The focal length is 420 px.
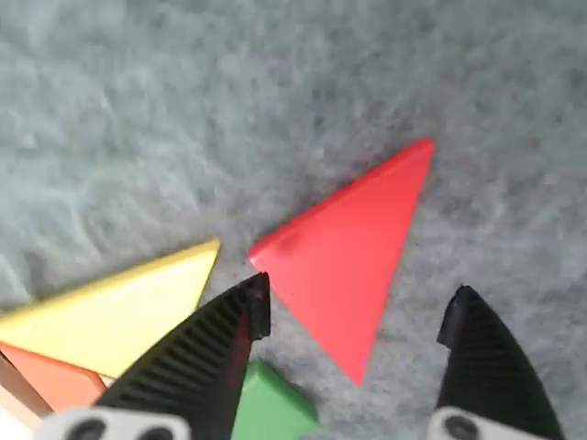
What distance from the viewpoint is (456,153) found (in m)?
0.128

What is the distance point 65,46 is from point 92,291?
8.0 cm

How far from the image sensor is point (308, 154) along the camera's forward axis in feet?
0.430

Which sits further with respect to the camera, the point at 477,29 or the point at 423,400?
the point at 423,400

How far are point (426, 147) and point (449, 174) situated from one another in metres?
0.014

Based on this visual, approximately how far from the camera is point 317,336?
6.20 inches

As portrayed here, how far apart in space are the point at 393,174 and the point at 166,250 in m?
0.082

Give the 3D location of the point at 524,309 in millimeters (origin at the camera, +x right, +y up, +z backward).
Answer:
(84, -34, -149)

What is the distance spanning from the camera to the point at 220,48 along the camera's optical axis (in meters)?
0.120

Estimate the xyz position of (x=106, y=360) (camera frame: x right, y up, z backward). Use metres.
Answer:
(-0.068, -0.055, -0.158)

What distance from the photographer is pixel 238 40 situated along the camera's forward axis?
11.9 centimetres

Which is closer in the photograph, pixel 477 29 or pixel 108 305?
pixel 477 29

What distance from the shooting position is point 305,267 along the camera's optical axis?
0.144 meters

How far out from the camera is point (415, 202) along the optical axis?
0.133 meters

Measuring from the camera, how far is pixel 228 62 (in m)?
0.122

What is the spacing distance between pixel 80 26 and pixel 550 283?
17.1 centimetres

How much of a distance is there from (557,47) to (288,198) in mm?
88

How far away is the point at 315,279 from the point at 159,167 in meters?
0.065

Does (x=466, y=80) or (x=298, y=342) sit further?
(x=298, y=342)

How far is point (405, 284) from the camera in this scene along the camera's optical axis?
5.84 inches

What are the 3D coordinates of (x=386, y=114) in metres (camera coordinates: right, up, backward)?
(0.029, 0.030, -0.125)
